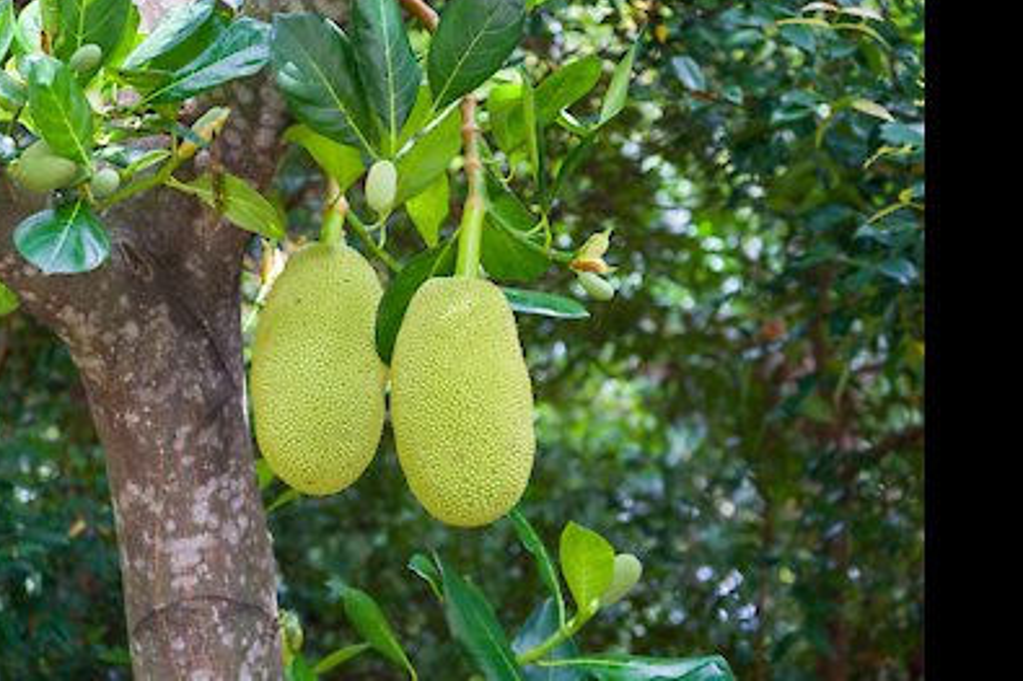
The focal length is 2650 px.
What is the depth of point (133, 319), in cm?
319.5
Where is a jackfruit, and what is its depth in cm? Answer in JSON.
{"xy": [319, 371], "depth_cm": 295.2}
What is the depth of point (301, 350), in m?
2.966
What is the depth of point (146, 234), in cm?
322.0
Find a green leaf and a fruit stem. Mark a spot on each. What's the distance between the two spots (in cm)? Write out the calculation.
Green leaf: at (319, 78), depth ≈ 291.0 cm
Fruit stem: at (472, 195), depth ≈ 307.9 cm
Gap across the image ≈ 21.0 cm
Depth gap = 307.9 − 291.0 = 16.9 cm
Distance = √(gap across the image² + depth gap²) = √(21.0² + 16.9²) = 27.0 cm
